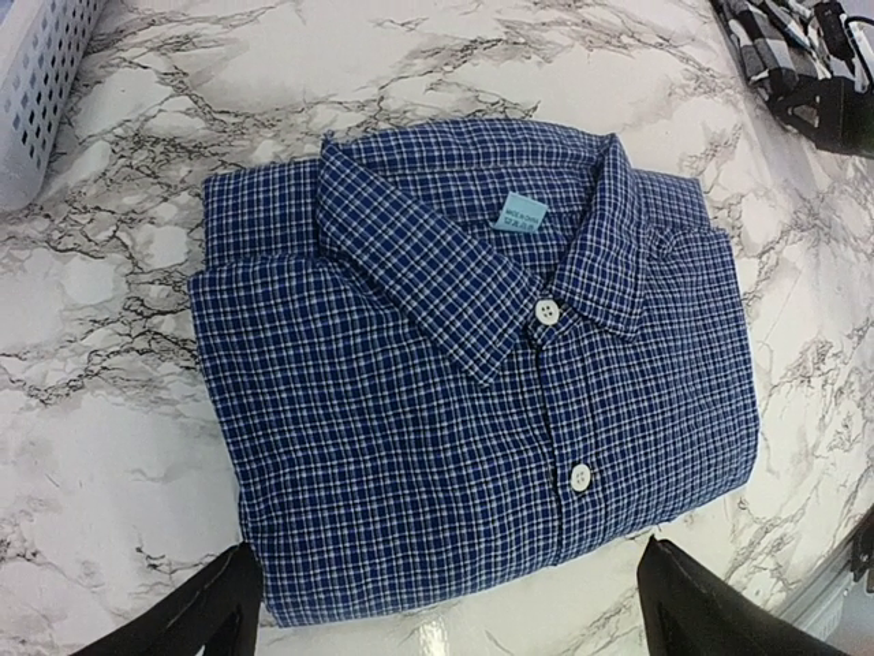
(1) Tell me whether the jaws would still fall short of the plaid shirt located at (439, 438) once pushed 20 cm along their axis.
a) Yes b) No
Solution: b
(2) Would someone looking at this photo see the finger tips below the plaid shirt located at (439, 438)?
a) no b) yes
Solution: b
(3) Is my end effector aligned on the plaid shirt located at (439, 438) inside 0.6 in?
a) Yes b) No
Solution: b
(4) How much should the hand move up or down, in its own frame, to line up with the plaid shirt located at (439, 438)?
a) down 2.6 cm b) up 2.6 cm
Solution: a
